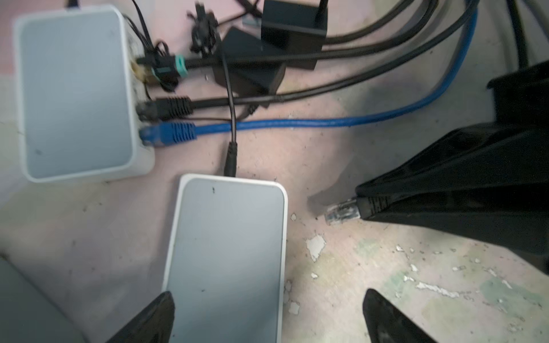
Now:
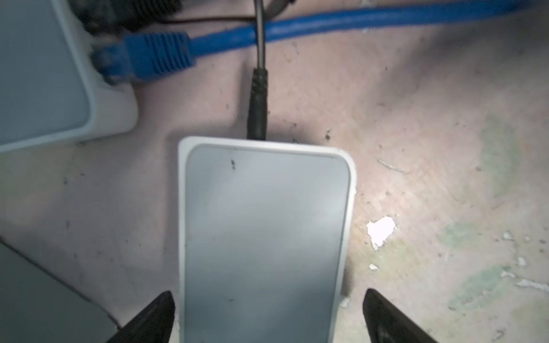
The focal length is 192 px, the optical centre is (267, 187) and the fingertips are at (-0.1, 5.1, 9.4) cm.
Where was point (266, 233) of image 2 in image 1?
[232, 236]
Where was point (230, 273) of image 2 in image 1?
[204, 266]
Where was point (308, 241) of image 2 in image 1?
[259, 241]
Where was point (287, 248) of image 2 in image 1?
[246, 247]
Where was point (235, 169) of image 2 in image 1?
[214, 193]
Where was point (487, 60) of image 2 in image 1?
[357, 145]
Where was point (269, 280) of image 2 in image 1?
[232, 272]
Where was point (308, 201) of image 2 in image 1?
[259, 213]
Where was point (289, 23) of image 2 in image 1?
[249, 123]
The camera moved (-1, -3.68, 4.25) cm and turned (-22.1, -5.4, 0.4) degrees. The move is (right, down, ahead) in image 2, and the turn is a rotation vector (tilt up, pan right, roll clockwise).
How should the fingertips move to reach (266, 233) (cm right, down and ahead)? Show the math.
Same point in image 1: (232, 236)
Lens distortion: small
With the camera's turn undone = (232, 236) rotated by (22.1, 5.4, -0.4) degrees = (251, 161)
Shift in y = 161 - 233 = -72 px
Pixels from centre = 161 - 187 = -26 px
Depth = (focal length * move down - pixels from centre * move ahead) / shift = (192 * (-3.68) - (-26) * 4.25) / (-72) = (-706.56 - (-110.5)) / (-72) = -596.06 / (-72) = 8.3 cm
Right of the camera = (x - centre x) * depth / focal length = (266 - 267) * 8.3 / 192 = 0.0 cm
Down from the camera = (y - centre y) * depth / focal length = (233 - 187) * 8.3 / 192 = 2.0 cm
Offset = (right, down, depth) - fingertips = (0.0, 2.0, 8.3) - (-0.1, 5.1, 9.4) = (0.1, -3.1, -1.1) cm
Between the fingers? no
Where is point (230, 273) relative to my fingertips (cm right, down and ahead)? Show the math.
Same point in image 1: (204, 266)
Lens distortion: small
With the camera's turn undone = (204, 266) rotated by (22.1, 5.4, -0.4) degrees = (228, 187)
Shift in y = 187 - 273 = -86 px
Pixels from centre = 187 - 187 = 0 px
Depth = (focal length * move down - pixels from centre * move ahead) / shift = (192 * (-3.68) - 0 * 4.25) / (-86) = (-706.56 - 0) / (-86) = -706.56 / (-86) = 8.2 cm
Right of the camera ≈ -1.6 cm
Down from the camera ≈ 3.4 cm
Offset = (right, down, depth) - fingertips = (-1.6, 3.4, 8.2) - (-0.1, 5.1, 9.4) = (-1.5, -1.7, -1.2) cm
Between the fingers? no
